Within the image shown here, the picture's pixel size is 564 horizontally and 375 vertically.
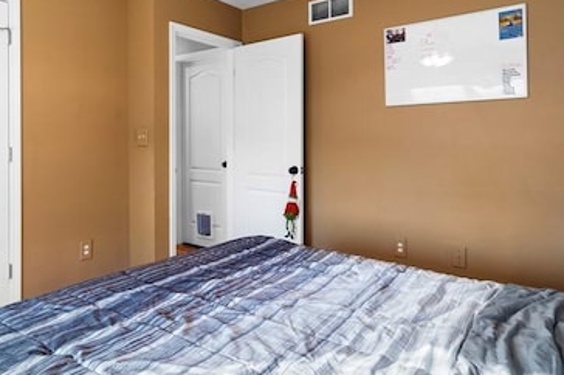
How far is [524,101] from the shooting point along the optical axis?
264 centimetres

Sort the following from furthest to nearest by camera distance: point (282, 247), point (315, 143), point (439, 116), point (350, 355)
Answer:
point (315, 143)
point (439, 116)
point (282, 247)
point (350, 355)

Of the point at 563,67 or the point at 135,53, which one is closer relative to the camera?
the point at 563,67

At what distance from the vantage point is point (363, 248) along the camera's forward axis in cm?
332

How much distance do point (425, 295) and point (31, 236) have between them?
243 cm

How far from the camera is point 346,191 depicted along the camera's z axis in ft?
11.0

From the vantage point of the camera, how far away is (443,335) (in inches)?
49.5

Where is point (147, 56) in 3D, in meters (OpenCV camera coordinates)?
(-1.04, -1.01, 2.99)

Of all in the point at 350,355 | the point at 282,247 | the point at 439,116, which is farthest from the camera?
the point at 439,116

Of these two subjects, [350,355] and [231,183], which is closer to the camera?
[350,355]

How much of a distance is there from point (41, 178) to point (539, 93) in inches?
128

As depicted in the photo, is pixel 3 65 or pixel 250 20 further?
pixel 250 20

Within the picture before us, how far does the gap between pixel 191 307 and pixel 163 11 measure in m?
2.46

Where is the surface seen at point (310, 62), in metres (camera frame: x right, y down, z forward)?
(0.23, -1.07, 3.42)

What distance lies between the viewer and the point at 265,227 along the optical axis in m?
3.52

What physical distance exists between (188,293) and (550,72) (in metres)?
2.47

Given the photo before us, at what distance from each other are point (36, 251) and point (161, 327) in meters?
1.93

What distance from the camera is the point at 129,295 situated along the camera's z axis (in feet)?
4.74

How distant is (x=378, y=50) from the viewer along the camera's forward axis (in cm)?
308

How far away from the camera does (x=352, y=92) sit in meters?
3.24

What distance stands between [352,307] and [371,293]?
158 mm

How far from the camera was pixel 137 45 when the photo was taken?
306cm

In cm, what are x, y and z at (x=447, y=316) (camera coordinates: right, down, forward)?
(51, 40, 139)
